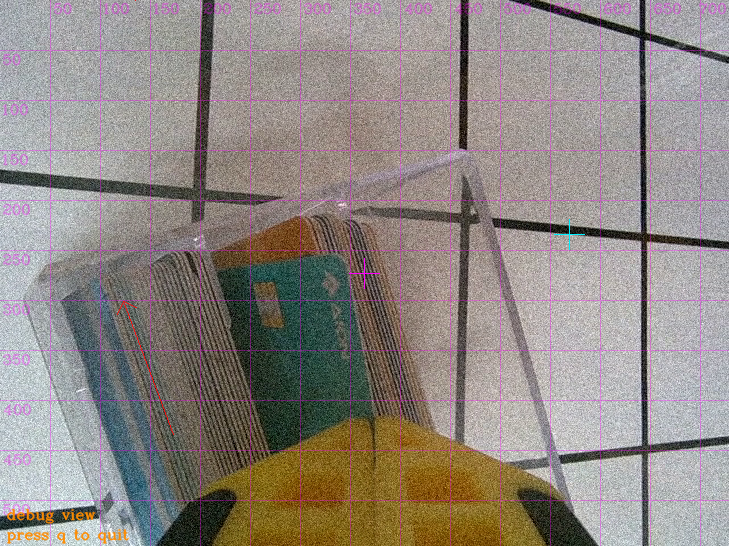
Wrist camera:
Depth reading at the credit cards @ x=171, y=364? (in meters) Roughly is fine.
0.09 m
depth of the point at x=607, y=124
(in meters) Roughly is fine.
0.21 m
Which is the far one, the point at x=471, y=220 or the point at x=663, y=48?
the point at x=663, y=48
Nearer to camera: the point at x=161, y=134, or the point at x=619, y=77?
the point at x=161, y=134
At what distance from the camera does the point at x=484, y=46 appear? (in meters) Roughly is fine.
0.19 m
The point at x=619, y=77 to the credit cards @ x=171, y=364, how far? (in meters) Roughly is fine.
0.23 m
